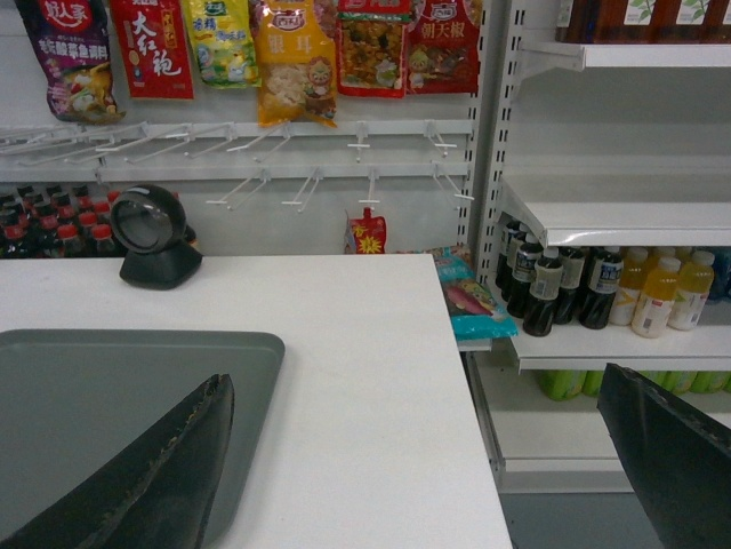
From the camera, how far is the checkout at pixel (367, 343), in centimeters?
51.5 cm
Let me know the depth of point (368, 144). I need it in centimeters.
103.1 cm
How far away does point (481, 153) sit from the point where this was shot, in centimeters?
107.0 cm
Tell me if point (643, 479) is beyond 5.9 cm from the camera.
yes
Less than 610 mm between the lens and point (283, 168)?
no
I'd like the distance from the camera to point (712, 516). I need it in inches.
2.9 in
